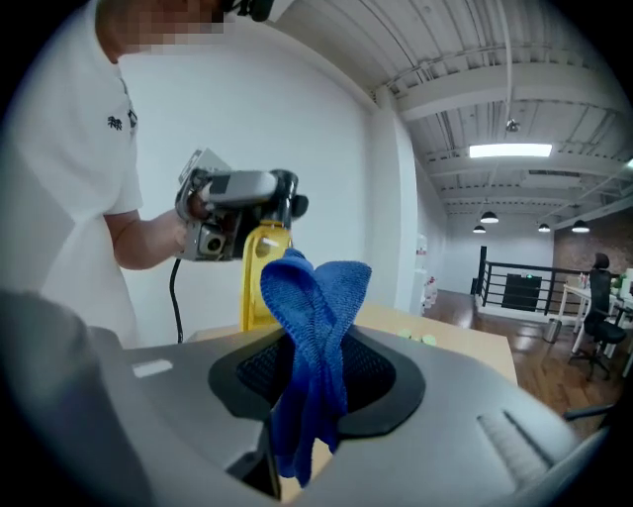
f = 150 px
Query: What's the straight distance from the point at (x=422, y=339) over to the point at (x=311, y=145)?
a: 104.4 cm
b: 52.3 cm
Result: a
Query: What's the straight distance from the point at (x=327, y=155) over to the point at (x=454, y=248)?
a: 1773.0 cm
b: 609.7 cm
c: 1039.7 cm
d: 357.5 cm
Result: b
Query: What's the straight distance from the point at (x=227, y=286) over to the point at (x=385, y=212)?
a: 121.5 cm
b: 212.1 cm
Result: a
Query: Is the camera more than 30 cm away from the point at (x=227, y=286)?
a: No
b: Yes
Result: b
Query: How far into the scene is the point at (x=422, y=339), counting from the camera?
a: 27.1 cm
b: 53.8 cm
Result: a
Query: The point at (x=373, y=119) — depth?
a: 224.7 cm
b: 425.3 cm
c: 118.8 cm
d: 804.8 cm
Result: c
